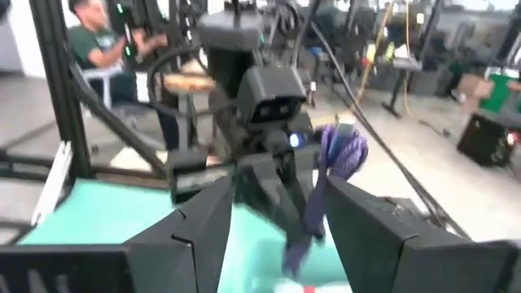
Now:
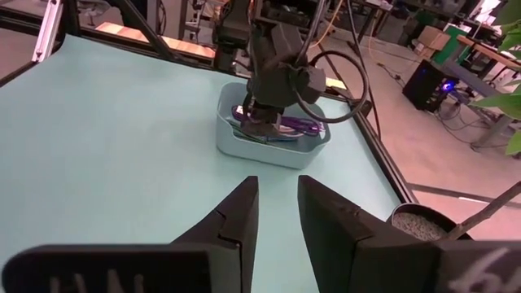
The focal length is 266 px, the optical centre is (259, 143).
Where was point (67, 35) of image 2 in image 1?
[77, 180]
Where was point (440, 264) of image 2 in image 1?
on the gripper
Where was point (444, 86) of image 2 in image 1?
[509, 138]
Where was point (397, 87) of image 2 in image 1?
[450, 144]
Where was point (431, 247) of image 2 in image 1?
on the gripper
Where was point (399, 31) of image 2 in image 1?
[434, 84]
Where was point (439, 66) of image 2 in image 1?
[494, 117]
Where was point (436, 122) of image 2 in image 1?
[512, 180]
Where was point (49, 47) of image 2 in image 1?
[52, 202]
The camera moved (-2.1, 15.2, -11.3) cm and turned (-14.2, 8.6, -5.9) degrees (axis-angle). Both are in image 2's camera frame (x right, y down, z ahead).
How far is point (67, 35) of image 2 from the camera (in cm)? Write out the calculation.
Match in image 1: (77, 180)
Lens distortion: small
With the camera's turn undone = (77, 180) rotated by (14.2, -8.6, 5.9) degrees = (10, 90)
Parallax in x = 10 - 67 = -57 px
Pixels from centre = 10 - 259 = -249 px
Depth = (focal length × move right - pixels from centre × move ahead) / parallax = (266 × (-2.1) - (-249) × (-11.3)) / (-57) = (-558.6 - 2813.7) / (-57) = -3372.3 / (-57) = 59.2 cm
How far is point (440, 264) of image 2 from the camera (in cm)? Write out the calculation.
Match in image 1: it moves with the camera, so can't triangulate
Depth ≈ 3.8 cm
